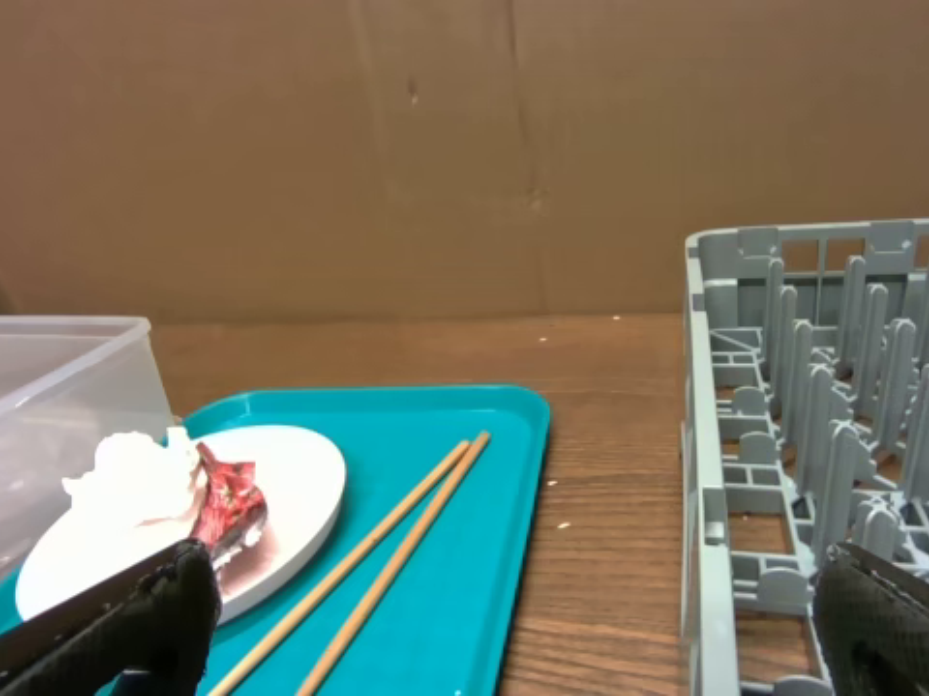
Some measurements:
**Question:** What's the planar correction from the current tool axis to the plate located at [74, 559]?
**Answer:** 266 mm left, then 202 mm down

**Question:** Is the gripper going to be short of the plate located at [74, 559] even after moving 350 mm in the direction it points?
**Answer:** Nope

